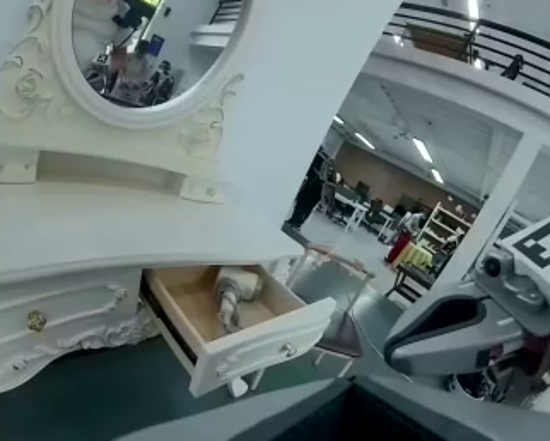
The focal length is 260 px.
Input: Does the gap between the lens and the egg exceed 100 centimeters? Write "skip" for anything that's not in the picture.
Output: skip
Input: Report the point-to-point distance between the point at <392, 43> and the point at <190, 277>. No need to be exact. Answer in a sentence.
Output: The direct distance between the point at <392, 43> and the point at <190, 277> works out to 353 centimeters.
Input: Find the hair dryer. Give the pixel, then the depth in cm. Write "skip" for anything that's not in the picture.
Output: <238, 293>, 64 centimeters
